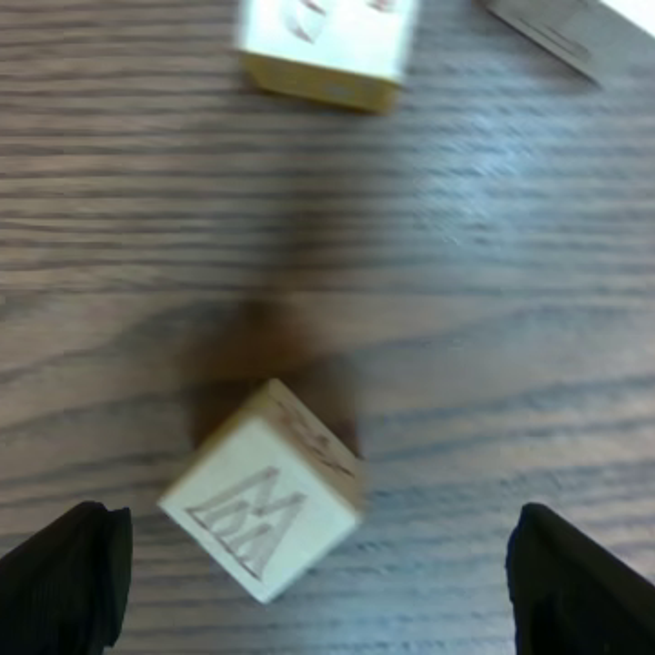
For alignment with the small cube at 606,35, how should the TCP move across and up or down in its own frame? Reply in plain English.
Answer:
The in-plane displacement between the gripper axis and the small cube at 606,35 amounts to 0.058 m to the right and 0.073 m up.
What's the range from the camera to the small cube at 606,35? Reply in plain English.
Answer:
The z-distance from the camera to the small cube at 606,35 is 0.108 m.
